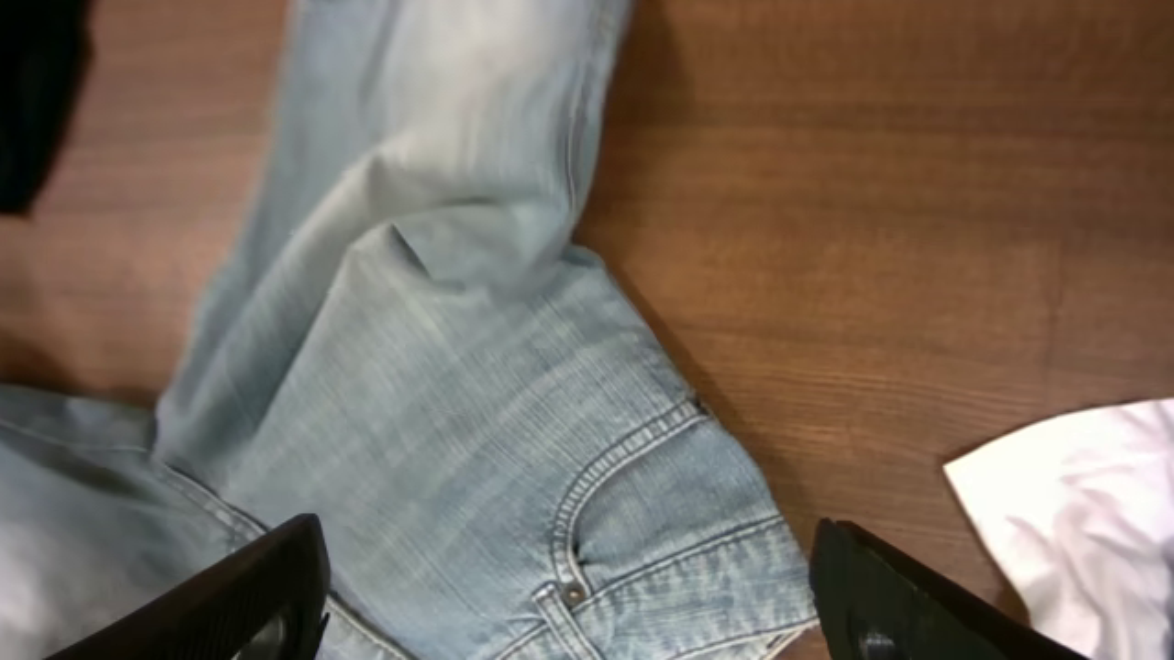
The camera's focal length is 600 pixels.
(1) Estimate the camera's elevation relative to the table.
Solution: 28.1 centimetres.
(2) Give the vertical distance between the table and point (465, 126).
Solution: 1.8 centimetres.
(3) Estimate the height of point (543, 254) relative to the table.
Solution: 1.6 centimetres.
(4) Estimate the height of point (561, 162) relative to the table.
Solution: 2.6 centimetres.
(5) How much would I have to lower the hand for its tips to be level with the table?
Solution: 18.4 centimetres.
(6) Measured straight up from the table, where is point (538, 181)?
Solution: 2.4 centimetres.
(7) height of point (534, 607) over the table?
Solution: 0.0 centimetres.
